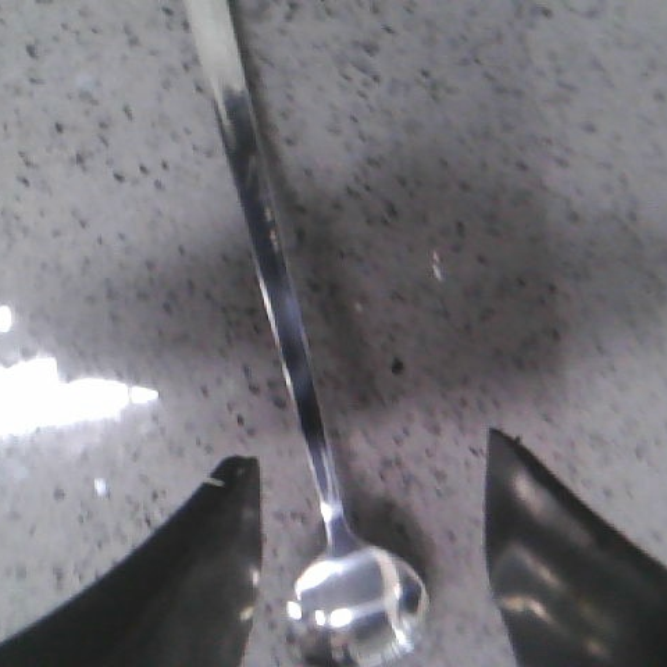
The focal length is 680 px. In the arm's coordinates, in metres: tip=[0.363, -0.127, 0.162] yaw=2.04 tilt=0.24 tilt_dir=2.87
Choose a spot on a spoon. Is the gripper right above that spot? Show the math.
Spoon: at (359, 605)
Spot straight below the gripper: (344, 410)
Offset right in the image ≈ 0.001 m
Offset up in the image ≈ -0.052 m
Image right, in the arm's axes = (cos(yaw), sin(yaw)) = (cos(2.04), sin(2.04)) = (-0.452, 0.892)
Image up, in the arm's axes = (-sin(yaw), cos(yaw)) = (-0.892, -0.452)
Move = offset right · image right + offset up · image up = 0.001 · (-0.452, 0.892) + (-0.052) · (-0.892, -0.452) = (0.046, 0.024) m
New position = tip + move = (0.363, -0.127) + (0.046, 0.024) = (0.409, -0.103) m
Length of the move = √(0.046² + 0.024²) = 0.052 m
Lined up (within 0.02 m)? 0.052 ≥ 0.02, so no
